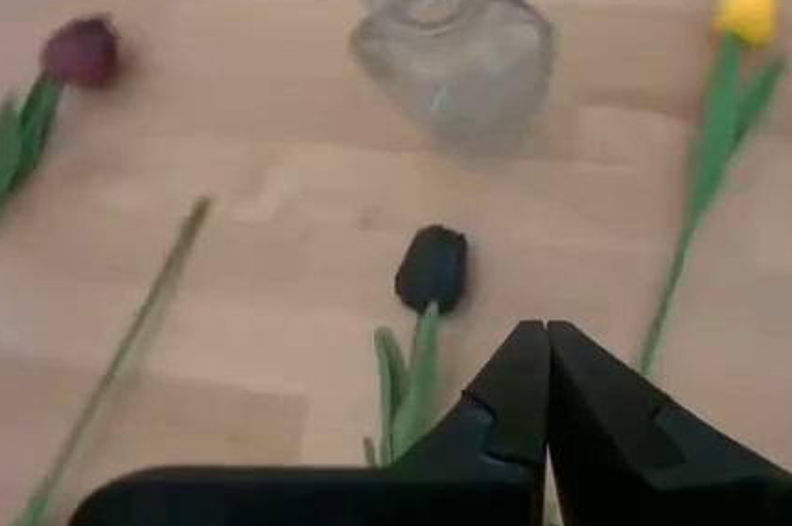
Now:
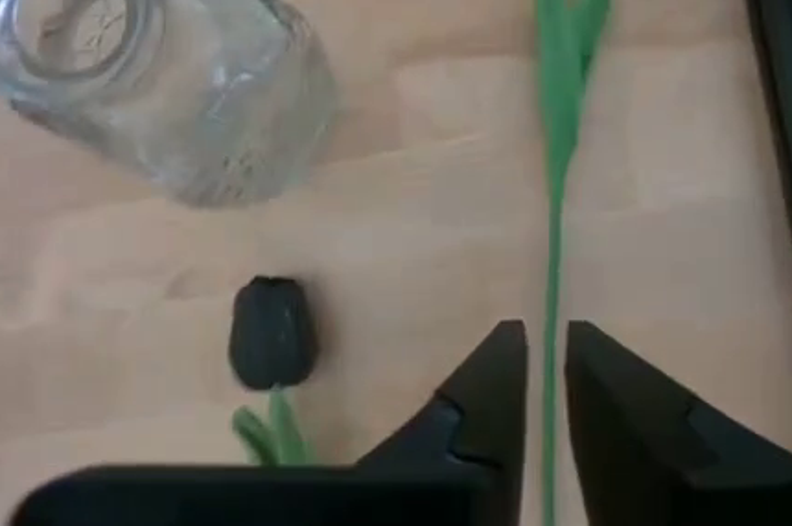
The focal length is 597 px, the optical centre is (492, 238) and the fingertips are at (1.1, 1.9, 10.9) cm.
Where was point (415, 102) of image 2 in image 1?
[592, 132]
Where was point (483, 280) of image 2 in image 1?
[609, 281]
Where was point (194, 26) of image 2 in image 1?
[488, 26]
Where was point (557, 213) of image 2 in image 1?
[683, 247]
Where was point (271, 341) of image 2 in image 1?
[432, 277]
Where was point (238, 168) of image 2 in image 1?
[474, 121]
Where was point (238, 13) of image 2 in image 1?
[517, 24]
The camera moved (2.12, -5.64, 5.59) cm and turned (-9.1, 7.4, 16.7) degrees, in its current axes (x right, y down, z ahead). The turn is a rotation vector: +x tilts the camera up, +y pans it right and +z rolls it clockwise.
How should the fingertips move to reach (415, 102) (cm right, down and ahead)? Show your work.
Match in image 1: (592, 132)
Lens distortion: small
Corrected for the turn = (592, 132) rotated by (9.1, -7.4, -16.7) degrees = (468, 19)
Parallax in y = 19 - 102 = -83 px
Pixels from centre = 19 - 238 = -219 px
Depth = (focal length · move down - pixels from centre · move ahead) / parallax = (597 · (-5.64) - (-219) · 5.59) / (-83) = (-3367.08 - (-1224.21)) / (-83) = -2142.87 / (-83) = 25.8 cm
Right of the camera = (x - centre x) · depth / focal length = (415 - 492) · 25.8 / 597 = -3.3 cm
Down from the camera = (y - centre y) · depth / focal length = (102 - 238) · 25.8 / 597 = -5.9 cm
From the fingertips = (right, down, depth) - fingertips = (-3.3, -5.9, 25.8) - (1.1, 1.9, 10.9) = (-4.4, -7.8, 14.9) cm
Between the fingers? no
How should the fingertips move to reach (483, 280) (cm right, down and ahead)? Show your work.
Match in image 1: (609, 281)
Lens distortion: small
Corrected for the turn = (609, 281) rotated by (9.1, -7.4, -16.7) degrees = (525, 163)
Parallax in y = 163 - 280 = -117 px
Pixels from centre = 163 - 238 = -75 px
Depth = (focal length · move down - pixels from centre · move ahead) / parallax = (597 · (-5.64) - (-75) · 5.59) / (-117) = (-3367.08 - (-419.25)) / (-117) = -2947.83 / (-117) = 25.2 cm
Right of the camera = (x - centre x) · depth / focal length = (483 - 492) · 25.2 / 597 = -0.4 cm
Down from the camera = (y - centre y) · depth / focal length = (280 - 238) · 25.2 / 597 = 1.8 cm
From the fingertips = (right, down, depth) - fingertips = (-0.4, 1.8, 25.2) - (1.1, 1.9, 10.9) = (-1.5, -0.1, 14.3) cm
Between the fingers? no
